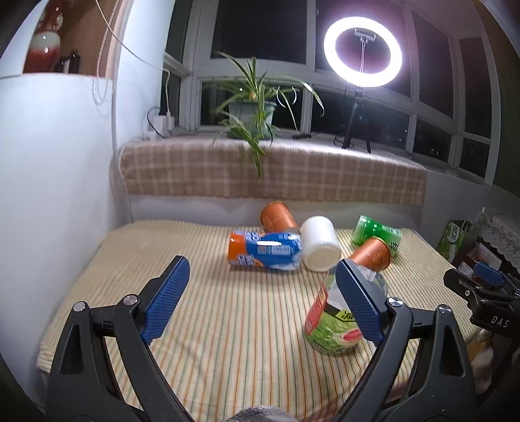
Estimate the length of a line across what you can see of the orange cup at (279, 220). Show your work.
Real size ≈ 6.7 cm
Edges: (264, 229), (290, 214)
Size in the image = √((290 − 264)² + (229 − 214)²) = 30 px
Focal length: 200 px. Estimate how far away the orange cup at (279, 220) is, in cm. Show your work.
Depth = focal length × real size ÷ size in the image = 200 × 6.7 ÷ 30 = 44.7 cm
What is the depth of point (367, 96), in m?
1.10
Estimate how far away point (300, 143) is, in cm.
53.4
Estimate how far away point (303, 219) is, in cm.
54.0
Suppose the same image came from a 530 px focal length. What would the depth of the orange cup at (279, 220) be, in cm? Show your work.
Depth = focal length × real size ÷ size in the image = 530 × 6.7 ÷ 30 = 118.4 cm
